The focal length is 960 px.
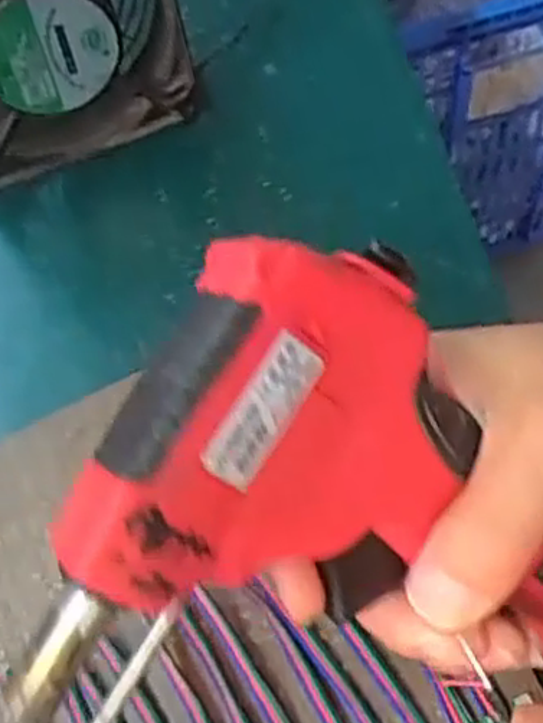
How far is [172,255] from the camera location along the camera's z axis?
0.438m

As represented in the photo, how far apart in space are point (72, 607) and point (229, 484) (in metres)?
0.042

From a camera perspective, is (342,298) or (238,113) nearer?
(342,298)

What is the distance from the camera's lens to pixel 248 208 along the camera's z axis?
0.447 m

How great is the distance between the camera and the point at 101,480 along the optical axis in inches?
7.74

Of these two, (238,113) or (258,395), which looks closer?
(258,395)

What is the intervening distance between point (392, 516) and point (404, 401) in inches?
1.08

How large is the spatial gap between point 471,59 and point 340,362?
857 mm

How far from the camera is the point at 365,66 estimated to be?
51.5 cm

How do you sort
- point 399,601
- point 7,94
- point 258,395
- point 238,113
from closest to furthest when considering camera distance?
1. point 258,395
2. point 399,601
3. point 7,94
4. point 238,113

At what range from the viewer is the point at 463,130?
3.546 feet

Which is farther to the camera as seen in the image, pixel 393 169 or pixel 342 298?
pixel 393 169

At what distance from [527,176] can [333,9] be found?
28.35 inches

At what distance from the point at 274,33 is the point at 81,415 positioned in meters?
0.249

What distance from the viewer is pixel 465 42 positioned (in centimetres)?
95.8

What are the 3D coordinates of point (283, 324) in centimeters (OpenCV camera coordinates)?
(0.2, -0.7, 19.9)

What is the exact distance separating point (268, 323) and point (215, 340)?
0.012m

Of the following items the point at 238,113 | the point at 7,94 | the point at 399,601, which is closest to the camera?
the point at 399,601

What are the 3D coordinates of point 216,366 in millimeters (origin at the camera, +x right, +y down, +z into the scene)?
(-11, 1, 194)

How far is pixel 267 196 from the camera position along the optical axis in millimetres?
452

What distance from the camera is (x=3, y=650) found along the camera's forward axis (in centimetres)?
32.6

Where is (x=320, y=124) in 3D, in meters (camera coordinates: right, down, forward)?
(0.025, -0.117, 0.492)

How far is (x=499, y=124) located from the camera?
1.089 meters
